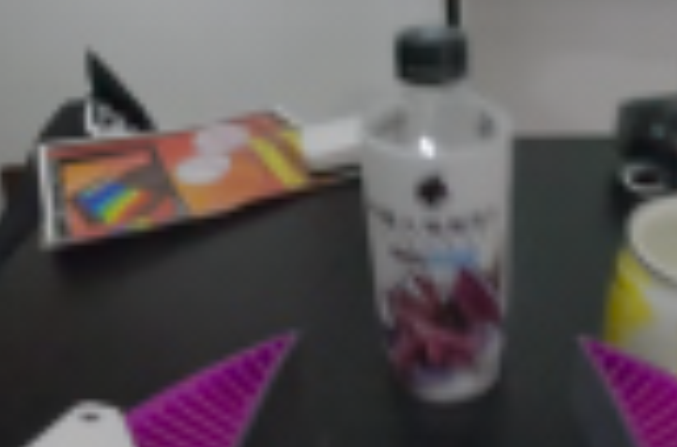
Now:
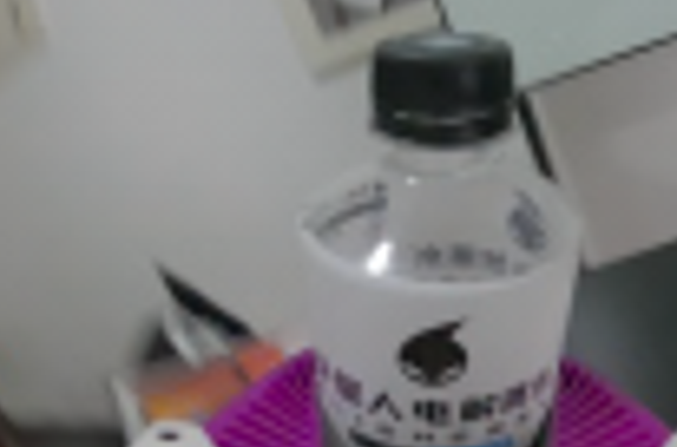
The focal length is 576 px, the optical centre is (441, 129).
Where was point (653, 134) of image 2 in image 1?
[558, 68]
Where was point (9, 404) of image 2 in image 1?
out of view
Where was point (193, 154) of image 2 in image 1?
out of view
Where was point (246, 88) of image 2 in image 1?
out of view
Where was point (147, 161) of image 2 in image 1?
out of view
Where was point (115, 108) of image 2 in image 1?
out of view
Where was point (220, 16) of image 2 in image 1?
out of view
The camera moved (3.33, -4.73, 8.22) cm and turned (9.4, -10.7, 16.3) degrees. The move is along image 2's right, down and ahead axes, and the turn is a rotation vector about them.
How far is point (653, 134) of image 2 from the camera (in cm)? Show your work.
Same point in image 1: (558, 68)
Lens distortion: too large to triangulate
Depth by eye ≈ 115.9 cm
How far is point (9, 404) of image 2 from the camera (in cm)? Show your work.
Same point in image 1: out of view, so can't triangulate
Depth by eye ≈ 185.3 cm
